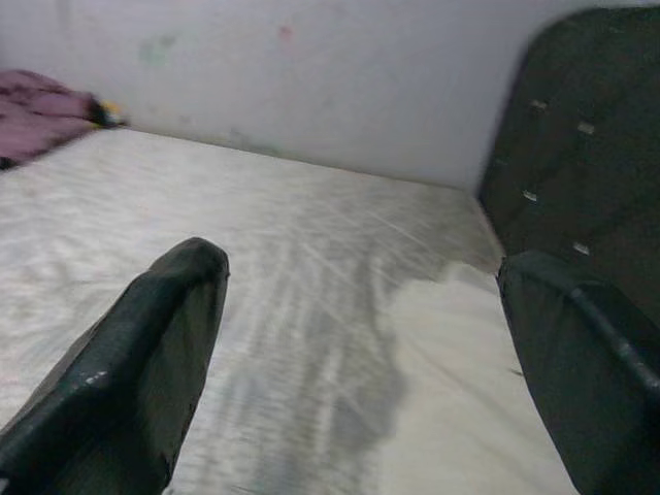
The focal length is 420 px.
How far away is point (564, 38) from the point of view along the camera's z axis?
0.932 m

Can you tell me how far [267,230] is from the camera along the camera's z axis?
38.46 inches

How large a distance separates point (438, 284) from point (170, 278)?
24.22 inches

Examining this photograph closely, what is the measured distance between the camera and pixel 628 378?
2.41 inches

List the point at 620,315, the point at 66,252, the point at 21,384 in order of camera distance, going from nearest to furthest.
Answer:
1. the point at 620,315
2. the point at 21,384
3. the point at 66,252

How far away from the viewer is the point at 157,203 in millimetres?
1018

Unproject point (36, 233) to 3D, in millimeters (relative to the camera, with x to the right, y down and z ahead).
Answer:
(-597, -20, 845)

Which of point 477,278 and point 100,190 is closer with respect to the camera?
point 477,278

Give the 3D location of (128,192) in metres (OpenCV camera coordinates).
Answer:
(-0.512, -0.129, 1.053)

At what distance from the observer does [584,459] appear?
7.2cm

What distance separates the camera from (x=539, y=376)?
0.085 m

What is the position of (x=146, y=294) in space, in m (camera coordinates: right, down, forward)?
(-0.031, 0.009, 0.070)

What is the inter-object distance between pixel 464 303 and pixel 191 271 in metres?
0.544

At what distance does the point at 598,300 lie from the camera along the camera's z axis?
2.81 inches

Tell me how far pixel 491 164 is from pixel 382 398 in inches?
35.66

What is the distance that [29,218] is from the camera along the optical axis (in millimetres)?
891

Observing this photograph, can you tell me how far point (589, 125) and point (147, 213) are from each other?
92.9 cm

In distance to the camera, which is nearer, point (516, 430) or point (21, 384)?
point (516, 430)

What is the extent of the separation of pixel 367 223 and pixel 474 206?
0.395 meters

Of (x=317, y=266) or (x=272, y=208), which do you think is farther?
(x=272, y=208)

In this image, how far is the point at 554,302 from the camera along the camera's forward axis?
0.078 meters

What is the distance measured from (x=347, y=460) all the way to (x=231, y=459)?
0.457ft

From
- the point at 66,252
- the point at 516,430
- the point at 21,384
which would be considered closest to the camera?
the point at 516,430
